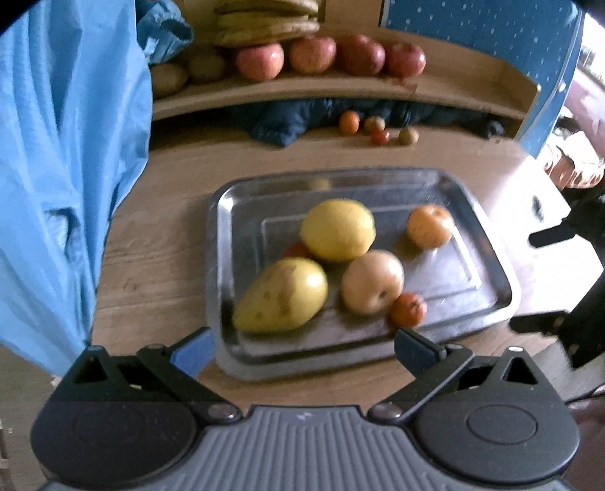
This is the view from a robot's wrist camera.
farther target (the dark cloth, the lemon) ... The dark cloth
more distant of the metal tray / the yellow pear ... The metal tray
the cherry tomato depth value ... 239mm
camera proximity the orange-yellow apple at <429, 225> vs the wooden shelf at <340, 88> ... The orange-yellow apple
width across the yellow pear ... 49mm
